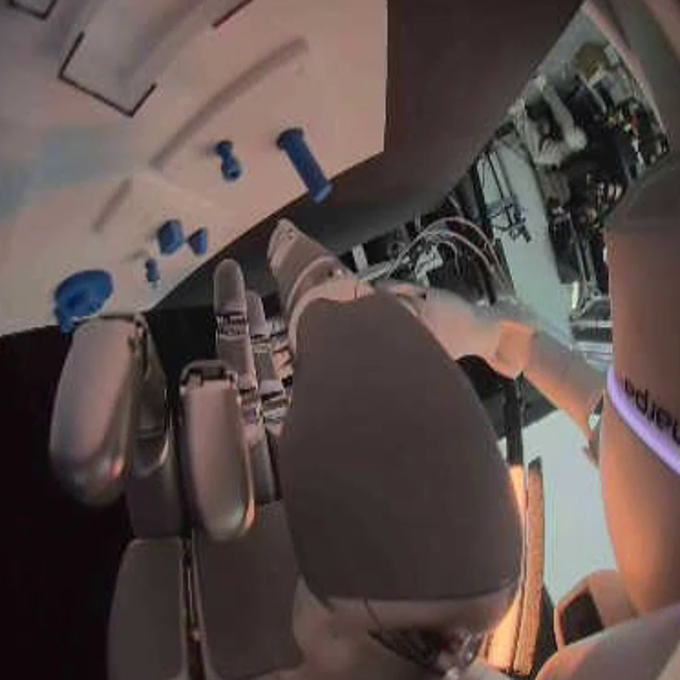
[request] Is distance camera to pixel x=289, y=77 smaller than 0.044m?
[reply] no
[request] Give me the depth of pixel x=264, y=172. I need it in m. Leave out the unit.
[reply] 0.185
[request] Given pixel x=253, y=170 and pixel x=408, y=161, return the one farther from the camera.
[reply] pixel x=408, y=161
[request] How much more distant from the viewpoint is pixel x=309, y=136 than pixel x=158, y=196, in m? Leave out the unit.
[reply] 0.033
